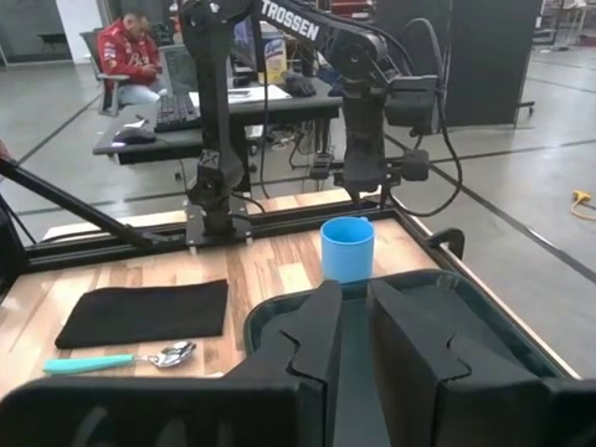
From where the picture was taken, the point at [570, 178] is about 300.0 cm away.
From where the picture was taken, the point at [430, 417] is about 6.2 cm away.
From where the picture was taken, the point at [150, 283] is about 69.3 cm away.
From where the picture was taken, the point at [287, 272] is about 69.8 cm away.
From where the picture was taken, the point at [461, 343] is about 6.9 cm away.
From where the picture was taken, the point at [352, 62] is about 53.0 cm away.
The estimated depth of the point at [75, 133] from the camera is 439.8 cm.
